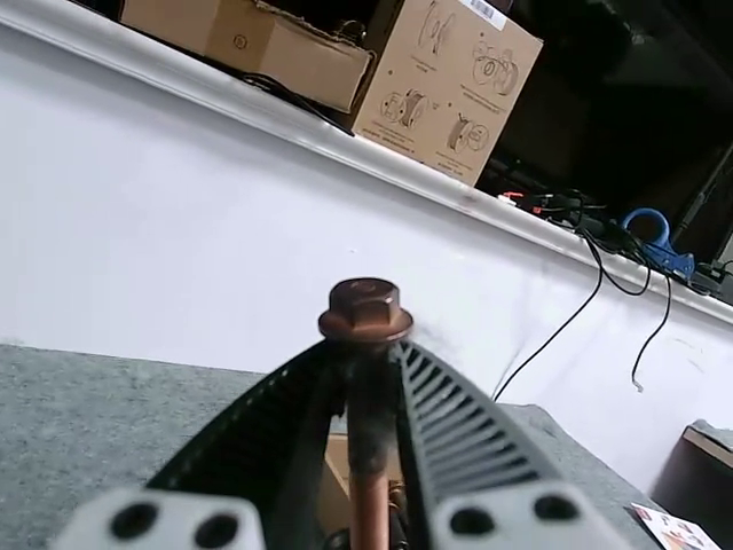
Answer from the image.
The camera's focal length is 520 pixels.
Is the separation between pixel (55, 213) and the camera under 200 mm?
No.
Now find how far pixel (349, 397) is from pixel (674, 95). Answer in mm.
1099 mm.
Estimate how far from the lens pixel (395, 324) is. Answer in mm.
124 mm.
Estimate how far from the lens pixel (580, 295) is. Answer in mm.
824 mm.
